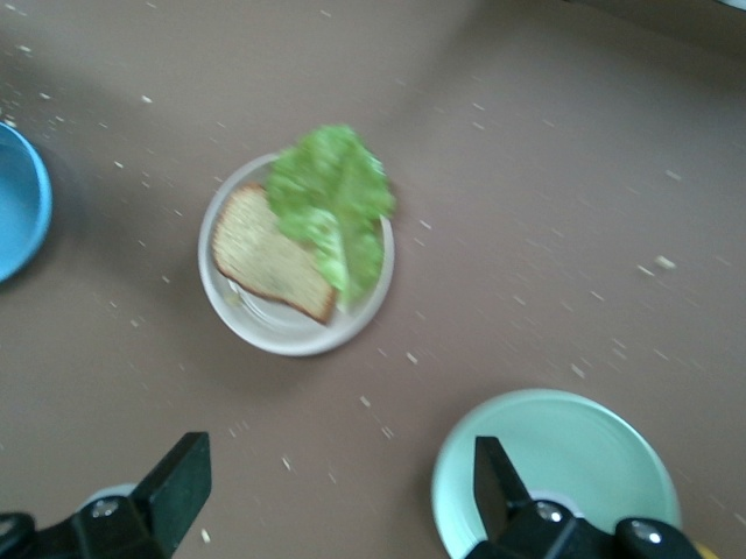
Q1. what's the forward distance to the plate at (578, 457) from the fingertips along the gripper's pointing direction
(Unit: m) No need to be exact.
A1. 0.22 metres

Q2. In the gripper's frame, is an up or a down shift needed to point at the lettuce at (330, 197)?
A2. up

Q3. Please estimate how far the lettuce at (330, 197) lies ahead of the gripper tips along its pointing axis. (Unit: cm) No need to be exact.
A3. 27 centimetres

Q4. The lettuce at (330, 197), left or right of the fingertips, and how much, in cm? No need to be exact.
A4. 3 centimetres to the left

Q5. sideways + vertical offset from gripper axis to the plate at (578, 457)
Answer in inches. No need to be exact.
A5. 8 inches to the right, then 5 inches down

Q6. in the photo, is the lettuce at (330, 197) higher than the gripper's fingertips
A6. yes

